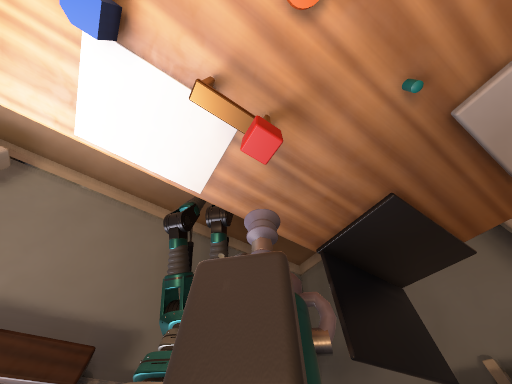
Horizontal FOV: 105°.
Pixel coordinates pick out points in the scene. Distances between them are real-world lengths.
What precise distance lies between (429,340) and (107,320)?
1.180m

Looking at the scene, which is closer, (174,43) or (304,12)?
(304,12)

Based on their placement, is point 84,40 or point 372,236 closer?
point 84,40

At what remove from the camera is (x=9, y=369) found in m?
0.539

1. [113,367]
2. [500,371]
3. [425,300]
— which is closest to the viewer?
[500,371]

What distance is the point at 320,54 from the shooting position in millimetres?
272

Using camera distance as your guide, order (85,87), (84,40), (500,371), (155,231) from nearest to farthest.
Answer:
(84,40)
(85,87)
(500,371)
(155,231)

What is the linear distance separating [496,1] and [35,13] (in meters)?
0.578

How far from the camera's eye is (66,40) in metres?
0.269

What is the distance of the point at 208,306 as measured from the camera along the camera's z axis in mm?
54

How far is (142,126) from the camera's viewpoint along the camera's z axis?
1.092ft

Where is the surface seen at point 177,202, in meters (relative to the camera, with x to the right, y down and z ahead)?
(-0.563, 0.075, 1.399)

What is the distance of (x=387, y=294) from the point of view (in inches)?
20.61

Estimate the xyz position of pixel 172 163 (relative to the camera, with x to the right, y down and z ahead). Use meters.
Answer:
(-0.160, -0.055, 0.373)

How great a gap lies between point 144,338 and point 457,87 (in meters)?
1.314

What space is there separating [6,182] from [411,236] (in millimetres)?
1779

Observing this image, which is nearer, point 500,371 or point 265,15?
point 265,15

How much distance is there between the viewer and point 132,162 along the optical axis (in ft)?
1.242

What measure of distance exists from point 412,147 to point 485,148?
11.6 centimetres

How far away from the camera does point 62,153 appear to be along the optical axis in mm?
1190

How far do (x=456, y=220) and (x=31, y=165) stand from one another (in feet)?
6.284

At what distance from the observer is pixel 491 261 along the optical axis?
0.817 m

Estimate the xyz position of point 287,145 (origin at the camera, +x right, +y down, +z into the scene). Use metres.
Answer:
(0.057, -0.084, 0.351)
